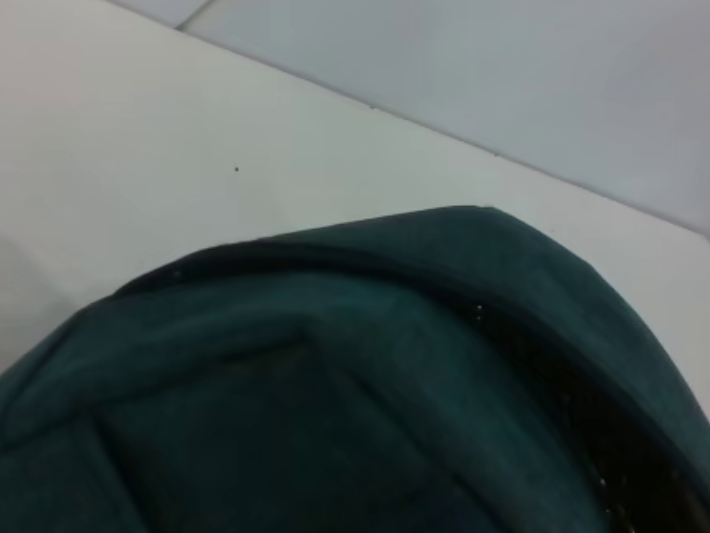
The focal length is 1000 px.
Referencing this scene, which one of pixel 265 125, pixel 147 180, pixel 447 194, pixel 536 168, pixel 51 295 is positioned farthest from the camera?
pixel 536 168

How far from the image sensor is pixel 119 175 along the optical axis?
38.1 cm

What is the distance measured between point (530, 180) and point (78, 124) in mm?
385

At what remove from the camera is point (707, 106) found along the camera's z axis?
26.66 inches

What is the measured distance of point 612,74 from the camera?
0.601 metres

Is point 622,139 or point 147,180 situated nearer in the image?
point 147,180

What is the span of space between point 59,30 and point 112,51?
0.99 inches

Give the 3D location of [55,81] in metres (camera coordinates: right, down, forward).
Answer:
(-0.114, -0.070, 0.376)

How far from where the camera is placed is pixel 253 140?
0.460 m

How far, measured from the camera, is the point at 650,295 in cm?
77.3

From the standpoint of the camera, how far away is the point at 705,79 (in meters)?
0.639

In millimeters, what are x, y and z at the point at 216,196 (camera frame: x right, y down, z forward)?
(-59, -30, 421)

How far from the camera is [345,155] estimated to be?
1.701ft

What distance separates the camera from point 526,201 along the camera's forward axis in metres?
0.671

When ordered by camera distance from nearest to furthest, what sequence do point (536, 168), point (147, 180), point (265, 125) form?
point (147, 180), point (265, 125), point (536, 168)

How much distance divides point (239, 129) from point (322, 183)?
57 millimetres

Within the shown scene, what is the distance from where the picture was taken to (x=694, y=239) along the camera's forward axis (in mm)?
916

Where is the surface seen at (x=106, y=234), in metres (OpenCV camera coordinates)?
(-0.091, -0.012, 0.361)

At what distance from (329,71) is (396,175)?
7.1cm

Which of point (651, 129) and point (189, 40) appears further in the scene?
point (651, 129)

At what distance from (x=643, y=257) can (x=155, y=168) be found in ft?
1.644

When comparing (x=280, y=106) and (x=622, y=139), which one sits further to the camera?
(x=622, y=139)

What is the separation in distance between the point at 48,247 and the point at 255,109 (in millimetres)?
161
